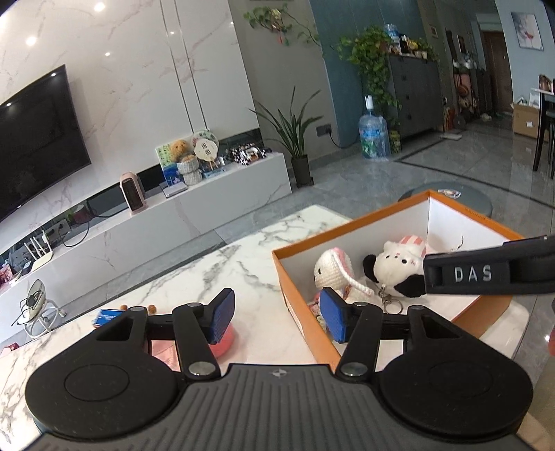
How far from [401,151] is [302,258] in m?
2.304

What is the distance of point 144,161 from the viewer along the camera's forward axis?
1.462 meters

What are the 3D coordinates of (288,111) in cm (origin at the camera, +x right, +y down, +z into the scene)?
(6.9, -94.7, 188.3)

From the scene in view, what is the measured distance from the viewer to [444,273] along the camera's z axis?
3.98 inches

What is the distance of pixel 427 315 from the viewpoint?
0.267ft

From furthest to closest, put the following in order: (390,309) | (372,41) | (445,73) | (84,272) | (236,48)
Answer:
(445,73)
(372,41)
(236,48)
(84,272)
(390,309)

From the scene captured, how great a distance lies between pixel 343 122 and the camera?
7.168 ft

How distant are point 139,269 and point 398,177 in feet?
6.051

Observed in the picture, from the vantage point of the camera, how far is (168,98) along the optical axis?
1390 millimetres

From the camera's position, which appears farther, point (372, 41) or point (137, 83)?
point (372, 41)

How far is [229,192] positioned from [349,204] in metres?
0.735

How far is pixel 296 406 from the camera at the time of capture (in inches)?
1.96

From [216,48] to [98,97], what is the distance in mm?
843

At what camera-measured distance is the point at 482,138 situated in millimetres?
2252

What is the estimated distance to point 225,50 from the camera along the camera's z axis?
1443mm

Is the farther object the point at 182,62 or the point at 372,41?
the point at 372,41

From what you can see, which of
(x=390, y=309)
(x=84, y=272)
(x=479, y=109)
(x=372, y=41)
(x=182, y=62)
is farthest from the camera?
(x=479, y=109)

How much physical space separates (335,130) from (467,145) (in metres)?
1.495

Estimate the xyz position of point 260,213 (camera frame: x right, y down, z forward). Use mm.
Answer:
(-119, -117, 1650)

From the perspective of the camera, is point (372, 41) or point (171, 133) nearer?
point (171, 133)

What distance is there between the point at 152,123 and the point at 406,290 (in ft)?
5.408

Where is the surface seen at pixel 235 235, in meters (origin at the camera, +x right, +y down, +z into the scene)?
(-0.257, 0.016, 1.492)

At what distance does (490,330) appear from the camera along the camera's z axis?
0.246 m
